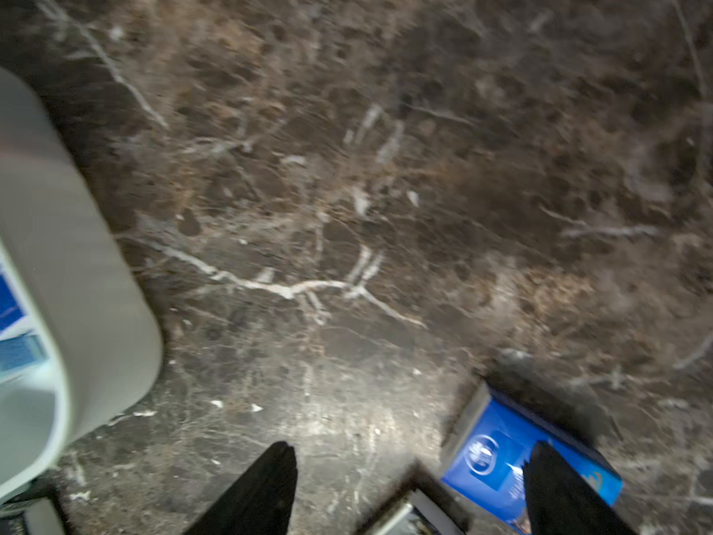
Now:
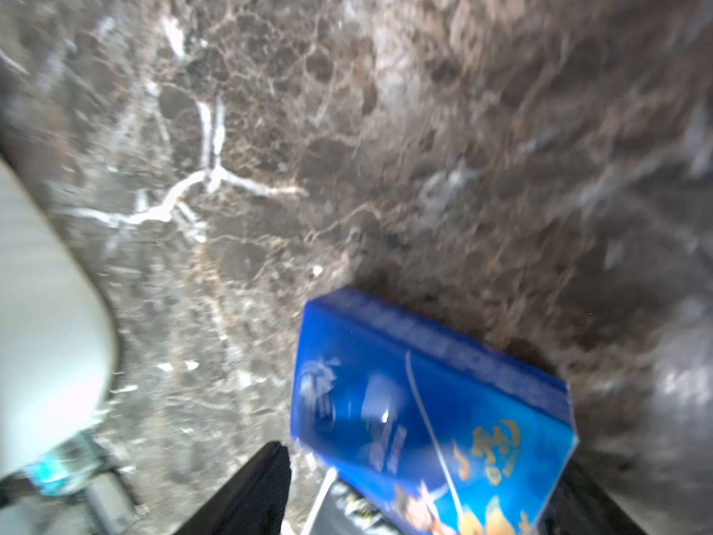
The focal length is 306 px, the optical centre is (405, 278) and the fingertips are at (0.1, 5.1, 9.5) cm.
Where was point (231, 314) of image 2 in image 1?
[325, 379]
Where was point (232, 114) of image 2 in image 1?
[388, 264]
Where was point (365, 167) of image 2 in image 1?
[471, 329]
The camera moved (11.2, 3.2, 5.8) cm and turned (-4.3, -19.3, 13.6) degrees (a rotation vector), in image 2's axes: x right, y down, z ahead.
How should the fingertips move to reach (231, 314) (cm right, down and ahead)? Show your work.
Match in image 1: (325, 379)
Lens distortion: small
Corrected for the turn = (325, 379) rotated by (4.3, 19.3, -13.6) degrees = (452, 356)
Disparity in x = 452 - 231 = 221 px
Pixels from centre = 452 - 405 = 47 px
Depth = (focal length * move right - pixels from centre * move ahead) / disparity = (306 * 11.2 - 47 * 5.8) / 221 = (3427.2 - 272.6) / 221 = 3154.6 / 221 = 14.3 cm
Right of the camera = (x - centre x) * depth / focal length = (231 - 405) * 14.3 / 306 = -8.1 cm
Down from the camera = (y - centre y) * depth / focal length = (314 - 278) * 14.3 / 306 = 1.7 cm
Offset = (right, down, depth) - fingertips = (-8.1, 1.7, 14.3) - (0.1, 5.1, 9.5) = (-8.2, -3.4, 4.8) cm
Would the fingertips close on that exact spot? no
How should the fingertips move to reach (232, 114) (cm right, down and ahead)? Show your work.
Match in image 1: (388, 264)
Lens distortion: small
Corrected for the turn = (388, 264) rotated by (4.3, 19.3, -13.6) degrees = (487, 232)
Disparity in x = 487 - 232 = 255 px
Pixels from centre = 487 - 405 = 82 px
Depth = (focal length * move right - pixels from centre * move ahead) / disparity = (306 * 11.2 - 82 * 5.8) / 255 = (3427.2 - 475.6) / 255 = 2951.6 / 255 = 11.6 cm
Right of the camera ≈ -6.6 cm
Down from the camera ≈ -5.8 cm
Offset = (right, down, depth) - fingertips = (-6.6, -5.8, 11.6) - (0.1, 5.1, 9.5) = (-6.7, -10.9, 2.1) cm
Would the fingertips close on that exact spot? no
